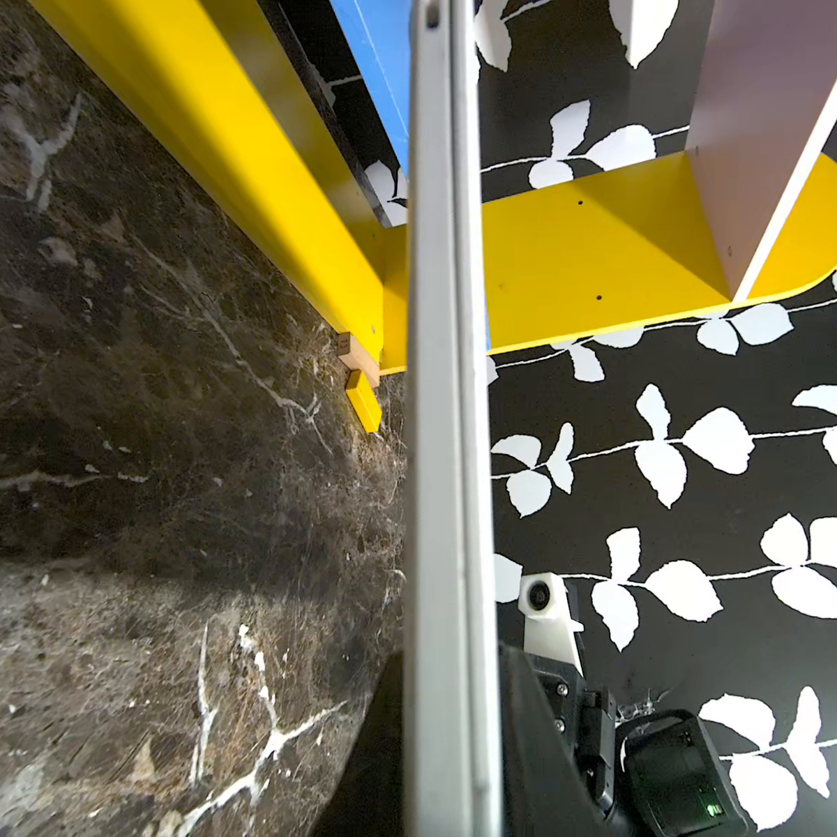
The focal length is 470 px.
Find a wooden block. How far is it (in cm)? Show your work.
Location: (361, 396)
Endpoints: (351, 374), (378, 429)
Apparent size = √((378 - 351)² + (429 - 374)²) = 61 px
Actual size ≈ 6.3 cm
Depth = focal length × actual size / apparent size = 470 × 6.3 / 61 = 48.5 cm
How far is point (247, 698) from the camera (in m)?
0.285
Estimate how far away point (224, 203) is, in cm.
32.8
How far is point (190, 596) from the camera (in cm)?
25.5
